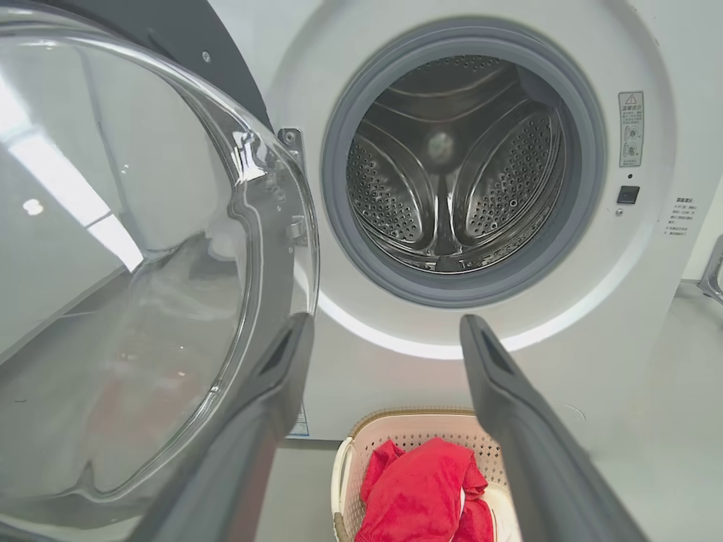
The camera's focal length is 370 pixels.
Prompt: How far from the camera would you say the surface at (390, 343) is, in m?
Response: 0.502 m

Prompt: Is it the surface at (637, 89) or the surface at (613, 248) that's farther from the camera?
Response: the surface at (613, 248)

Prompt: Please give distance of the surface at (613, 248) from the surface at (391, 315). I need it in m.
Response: 0.289 m

